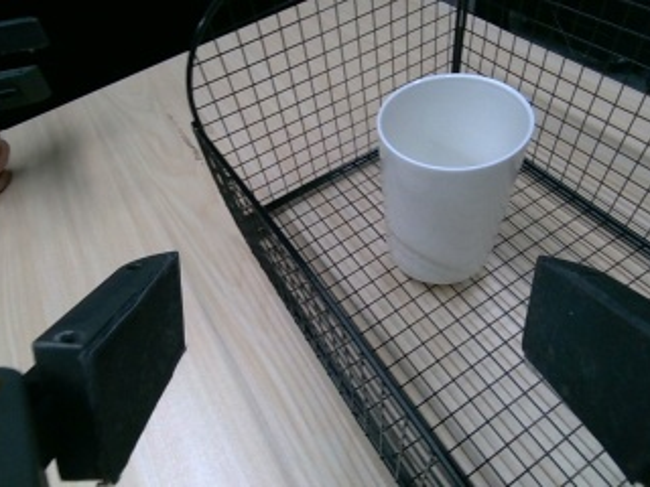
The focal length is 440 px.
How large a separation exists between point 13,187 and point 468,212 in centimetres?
41.4

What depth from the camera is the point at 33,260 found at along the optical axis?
1.128 ft

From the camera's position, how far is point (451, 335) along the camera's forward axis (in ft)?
0.86

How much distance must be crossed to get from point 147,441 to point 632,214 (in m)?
0.33

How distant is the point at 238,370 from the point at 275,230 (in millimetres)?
113

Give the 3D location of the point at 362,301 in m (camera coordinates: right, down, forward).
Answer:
(0.024, 0.037, 0.282)

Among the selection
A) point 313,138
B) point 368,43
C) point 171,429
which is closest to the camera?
point 171,429

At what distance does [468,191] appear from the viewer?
20.2 cm

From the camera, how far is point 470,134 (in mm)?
257

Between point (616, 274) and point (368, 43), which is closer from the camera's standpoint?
point (616, 274)

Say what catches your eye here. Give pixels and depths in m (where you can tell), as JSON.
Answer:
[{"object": "black wire basket", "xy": [287, 244]}, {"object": "white cup", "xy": [453, 173], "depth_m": 0.192}]

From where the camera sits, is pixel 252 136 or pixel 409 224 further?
pixel 252 136

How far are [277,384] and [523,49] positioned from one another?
389mm

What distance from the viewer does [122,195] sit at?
37.8cm

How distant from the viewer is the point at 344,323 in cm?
16.1

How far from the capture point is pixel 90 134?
1.454 feet

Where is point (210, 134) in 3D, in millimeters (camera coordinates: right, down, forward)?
(-110, -104, 418)

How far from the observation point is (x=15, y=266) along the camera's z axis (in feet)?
1.12
